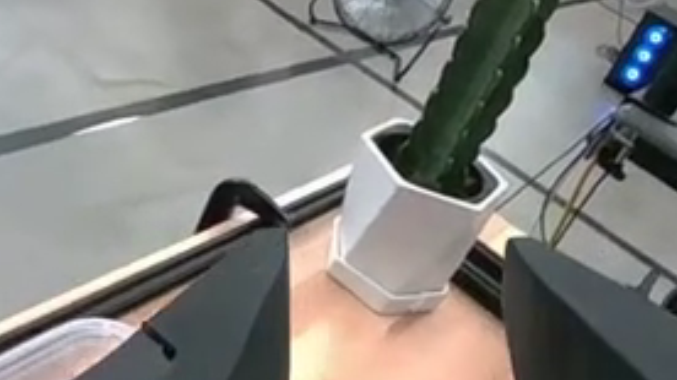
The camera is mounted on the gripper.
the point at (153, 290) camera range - 66.3 centimetres
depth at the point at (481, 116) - 71.4 centimetres
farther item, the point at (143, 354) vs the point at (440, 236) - the point at (440, 236)
